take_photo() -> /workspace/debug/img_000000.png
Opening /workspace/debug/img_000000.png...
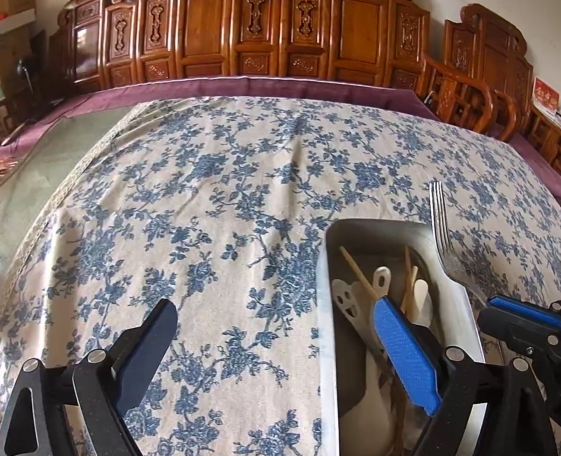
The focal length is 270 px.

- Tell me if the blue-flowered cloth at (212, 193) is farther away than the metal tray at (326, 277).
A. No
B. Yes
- B
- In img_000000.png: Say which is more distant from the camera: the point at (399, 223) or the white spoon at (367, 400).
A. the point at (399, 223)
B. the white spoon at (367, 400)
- A
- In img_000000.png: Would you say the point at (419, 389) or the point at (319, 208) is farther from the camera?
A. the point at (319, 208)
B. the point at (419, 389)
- A
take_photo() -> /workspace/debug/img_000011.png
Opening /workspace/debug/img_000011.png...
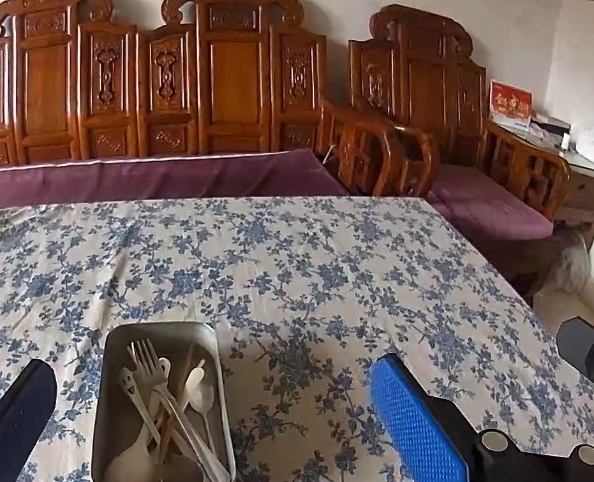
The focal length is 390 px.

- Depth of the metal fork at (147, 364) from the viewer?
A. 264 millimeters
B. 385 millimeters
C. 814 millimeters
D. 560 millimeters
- B
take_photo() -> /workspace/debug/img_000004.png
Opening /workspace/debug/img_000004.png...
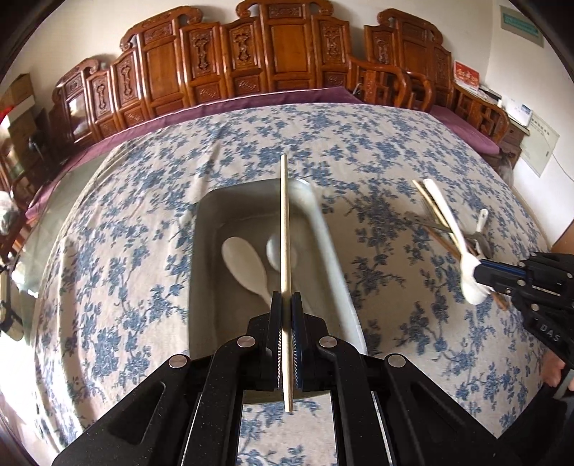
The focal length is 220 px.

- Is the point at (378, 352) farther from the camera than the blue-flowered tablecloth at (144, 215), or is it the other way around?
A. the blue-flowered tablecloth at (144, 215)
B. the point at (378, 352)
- A
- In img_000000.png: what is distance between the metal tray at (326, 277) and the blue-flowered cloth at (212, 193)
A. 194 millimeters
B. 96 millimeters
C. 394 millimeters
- A
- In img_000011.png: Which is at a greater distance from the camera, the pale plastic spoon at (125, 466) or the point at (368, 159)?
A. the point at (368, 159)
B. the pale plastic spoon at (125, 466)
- A
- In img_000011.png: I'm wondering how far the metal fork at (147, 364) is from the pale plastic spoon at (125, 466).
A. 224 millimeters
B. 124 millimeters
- B
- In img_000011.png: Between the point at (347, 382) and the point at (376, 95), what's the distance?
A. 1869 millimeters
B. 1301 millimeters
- B
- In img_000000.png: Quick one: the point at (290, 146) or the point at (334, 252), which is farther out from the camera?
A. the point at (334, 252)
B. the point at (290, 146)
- B
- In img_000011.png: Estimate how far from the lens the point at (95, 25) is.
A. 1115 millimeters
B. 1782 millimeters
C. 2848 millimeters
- A
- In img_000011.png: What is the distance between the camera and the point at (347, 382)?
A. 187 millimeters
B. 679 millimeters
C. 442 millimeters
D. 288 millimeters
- C
